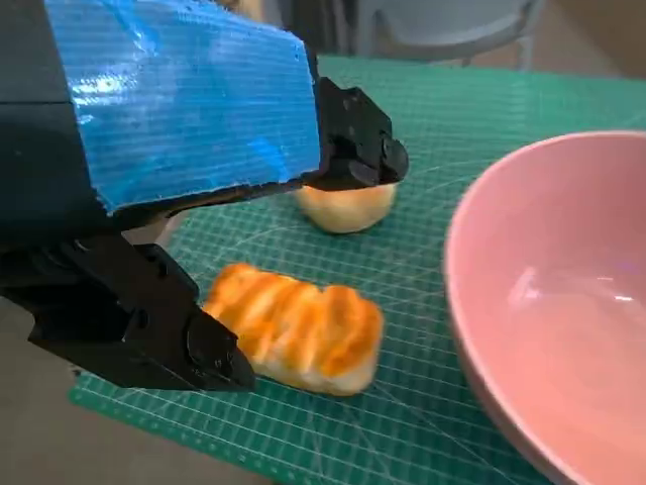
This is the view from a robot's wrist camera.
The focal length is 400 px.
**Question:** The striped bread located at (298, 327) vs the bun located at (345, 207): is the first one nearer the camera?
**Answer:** Yep.

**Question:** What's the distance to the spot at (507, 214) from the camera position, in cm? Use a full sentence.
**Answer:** From the lens, the spot at (507, 214) is about 23.2 centimeters away.

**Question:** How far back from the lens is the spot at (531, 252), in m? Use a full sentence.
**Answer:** The depth of the spot at (531, 252) is 0.250 meters.

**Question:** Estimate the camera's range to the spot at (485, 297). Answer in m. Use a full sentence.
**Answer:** The camera sees the spot at (485, 297) at a depth of 0.229 meters.

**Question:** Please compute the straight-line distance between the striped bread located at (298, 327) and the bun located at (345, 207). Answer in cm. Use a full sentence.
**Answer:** A string stretched from the striped bread located at (298, 327) to the bun located at (345, 207) would measure 9.8 centimeters.

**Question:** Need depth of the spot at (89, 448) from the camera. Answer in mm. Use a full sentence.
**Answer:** The camera is separated from the spot at (89, 448) by 228 millimeters.

